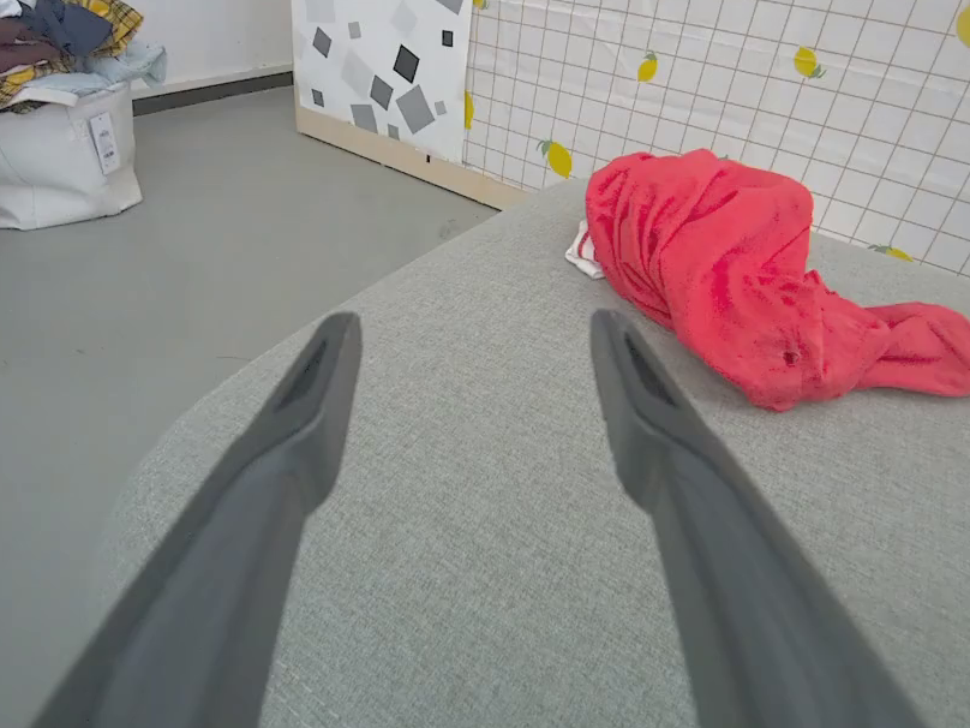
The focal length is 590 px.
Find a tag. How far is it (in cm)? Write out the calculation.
Location: (103, 137)
Endpoints: (98, 114), (111, 172)
Apparent size = sqrt((111 - 98)**2 + (172 - 114)**2) = 59 px
Real size ~ 11.1 cm
Distance from the camera = focal length * real size / apparent size = 590 * 11.1 / 59 = 111.0 cm
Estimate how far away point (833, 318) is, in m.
0.294
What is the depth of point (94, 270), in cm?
108.0
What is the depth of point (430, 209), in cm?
133.8
